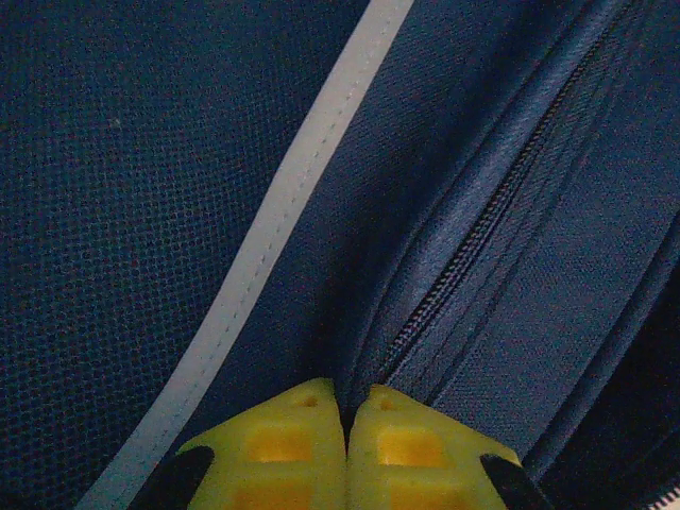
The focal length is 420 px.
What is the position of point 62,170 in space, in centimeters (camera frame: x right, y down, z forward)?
(-6.7, -2.0, 9.9)

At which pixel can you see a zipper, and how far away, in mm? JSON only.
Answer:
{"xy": [469, 245], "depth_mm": 94}

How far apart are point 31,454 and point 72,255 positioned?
4.2 centimetres

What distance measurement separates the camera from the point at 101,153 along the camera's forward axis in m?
0.104

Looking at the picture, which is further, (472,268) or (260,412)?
(472,268)

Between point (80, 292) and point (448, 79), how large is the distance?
0.346ft

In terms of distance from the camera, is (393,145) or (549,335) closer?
(393,145)

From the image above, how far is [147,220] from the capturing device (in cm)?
10.4

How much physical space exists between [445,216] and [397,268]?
0.015 meters

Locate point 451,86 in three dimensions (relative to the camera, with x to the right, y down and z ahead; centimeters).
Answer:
(3.0, -4.5, 11.0)

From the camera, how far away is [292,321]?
10.1 centimetres

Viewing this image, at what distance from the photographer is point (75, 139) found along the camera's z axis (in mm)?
102

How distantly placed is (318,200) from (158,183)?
0.142ft

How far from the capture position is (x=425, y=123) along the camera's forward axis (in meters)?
0.108

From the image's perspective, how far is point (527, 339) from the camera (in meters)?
0.122

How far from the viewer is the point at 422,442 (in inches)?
2.75

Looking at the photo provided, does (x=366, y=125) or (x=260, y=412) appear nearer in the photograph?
(x=260, y=412)

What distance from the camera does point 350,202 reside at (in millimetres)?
102
